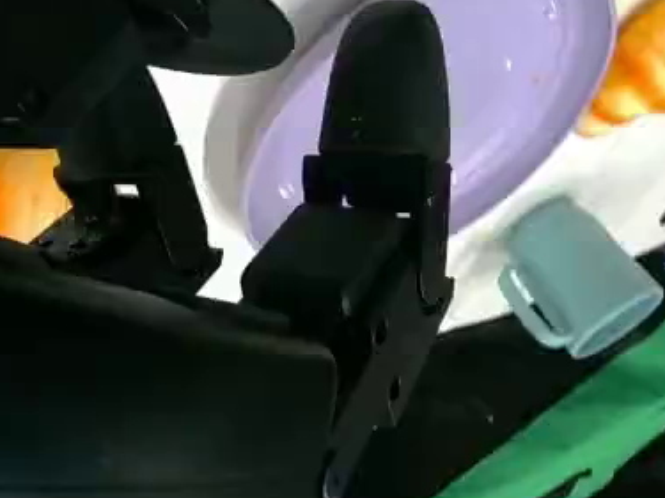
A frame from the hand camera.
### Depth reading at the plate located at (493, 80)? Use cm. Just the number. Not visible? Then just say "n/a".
33.9

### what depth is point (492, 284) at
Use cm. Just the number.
58.2

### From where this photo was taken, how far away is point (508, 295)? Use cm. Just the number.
49.7

